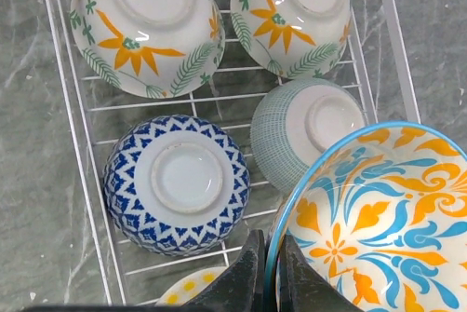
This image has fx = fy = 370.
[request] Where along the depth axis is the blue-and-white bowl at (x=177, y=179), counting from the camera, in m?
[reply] About 0.246 m from the camera.
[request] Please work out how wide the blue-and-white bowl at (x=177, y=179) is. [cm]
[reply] Somewhere near 10.5 cm.
